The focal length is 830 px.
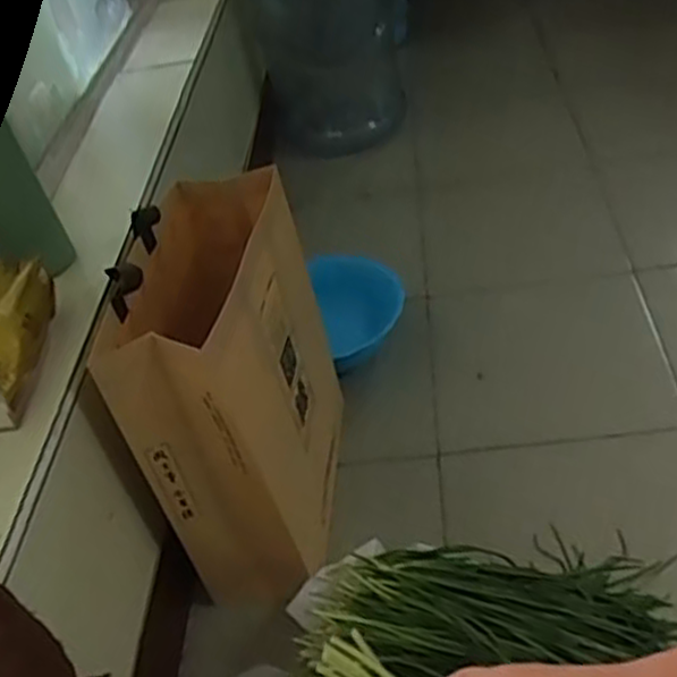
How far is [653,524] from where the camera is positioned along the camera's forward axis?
885 mm

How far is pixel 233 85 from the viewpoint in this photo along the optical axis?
1433mm

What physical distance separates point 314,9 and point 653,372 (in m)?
0.91

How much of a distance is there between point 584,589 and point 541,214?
0.68 metres

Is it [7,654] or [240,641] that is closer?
[7,654]

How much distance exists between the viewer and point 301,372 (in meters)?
0.91

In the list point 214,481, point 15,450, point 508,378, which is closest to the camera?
point 15,450

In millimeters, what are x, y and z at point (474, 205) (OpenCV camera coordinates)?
(223, -218, 1346)

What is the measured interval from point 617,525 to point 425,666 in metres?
0.32

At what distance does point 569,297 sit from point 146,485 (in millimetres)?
659

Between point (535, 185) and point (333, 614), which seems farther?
point (535, 185)

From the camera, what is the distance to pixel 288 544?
0.83 m

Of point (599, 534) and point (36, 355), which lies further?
point (599, 534)

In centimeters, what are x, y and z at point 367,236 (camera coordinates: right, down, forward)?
(5.1, -17.5, 141.7)

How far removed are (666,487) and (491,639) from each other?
13.53 inches

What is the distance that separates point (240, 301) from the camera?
2.434 ft

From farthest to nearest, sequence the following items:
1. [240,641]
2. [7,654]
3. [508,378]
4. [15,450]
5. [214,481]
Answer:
[508,378]
[240,641]
[214,481]
[15,450]
[7,654]

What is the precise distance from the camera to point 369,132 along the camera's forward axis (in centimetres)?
164.2

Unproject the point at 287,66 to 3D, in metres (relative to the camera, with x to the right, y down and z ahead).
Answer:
(-0.097, -0.520, 1.575)

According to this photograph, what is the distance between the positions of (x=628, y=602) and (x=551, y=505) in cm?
14.3

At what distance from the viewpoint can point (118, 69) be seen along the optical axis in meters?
1.22

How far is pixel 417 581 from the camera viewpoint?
28.25 inches

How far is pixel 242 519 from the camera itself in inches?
32.00
